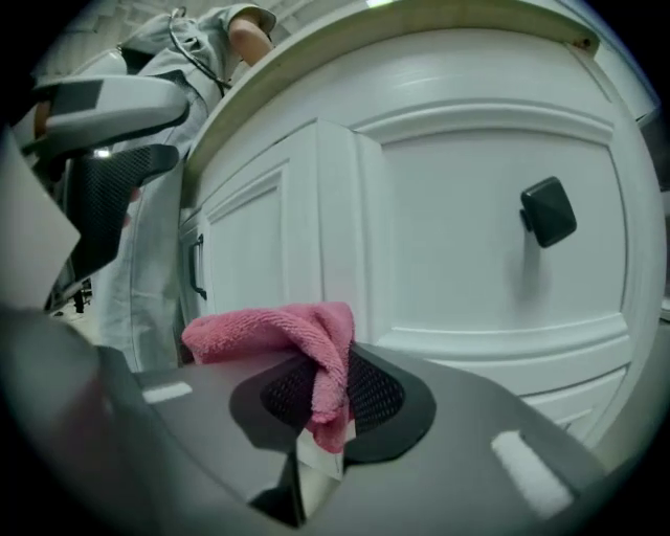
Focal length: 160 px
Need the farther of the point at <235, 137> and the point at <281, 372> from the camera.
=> The point at <235, 137>, I'd say.
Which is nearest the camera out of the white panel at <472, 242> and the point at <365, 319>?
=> Looks like the white panel at <472, 242>.
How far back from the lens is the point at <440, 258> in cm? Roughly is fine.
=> Its depth is about 8 centimeters.
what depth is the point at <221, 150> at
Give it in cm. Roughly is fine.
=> I'd estimate 20 centimeters.
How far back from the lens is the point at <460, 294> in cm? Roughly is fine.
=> I'd estimate 8 centimeters.
